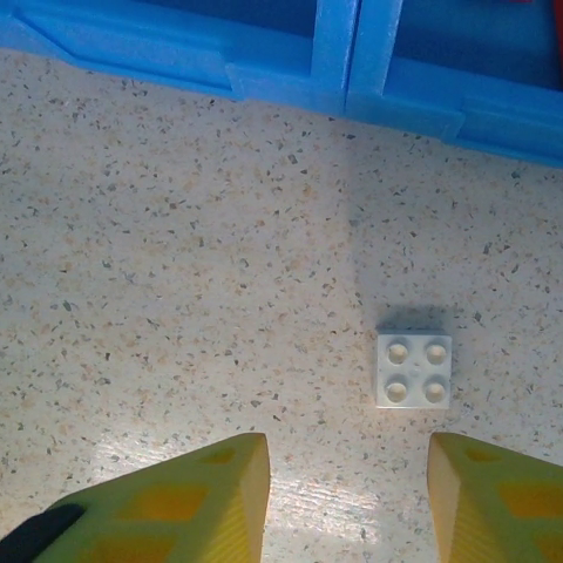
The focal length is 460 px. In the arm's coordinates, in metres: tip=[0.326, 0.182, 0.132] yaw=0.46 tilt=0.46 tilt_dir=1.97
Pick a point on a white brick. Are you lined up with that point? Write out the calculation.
White brick: at (413, 371)
Going straight down, the gripper lands at: (340, 362)
Gap right in the picture: about 0.031 m
Gap up in the picture: about -0.001 m
Picture right, in the arm's axes = (cos(yaw), sin(yaw)) = (cos(0.46), sin(0.46)) = (0.896, 0.444)
Picture up, in the arm's axes = (-sin(yaw), cos(yaw)) = (-0.444, 0.896)
Move = gap right * picture right + gap up * picture up = 0.031 * (0.896, 0.444) + (-0.001) * (-0.444, 0.896) = (0.028, 0.013) m
Goal = tip + move = (0.326, 0.182) + (0.028, 0.013) = (0.354, 0.195) m
Length of the move = sqrt(0.028^2 + 0.013^2) = 0.031 m
Lined up (within 0.02 m)? 0.031 >= 0.02, so no
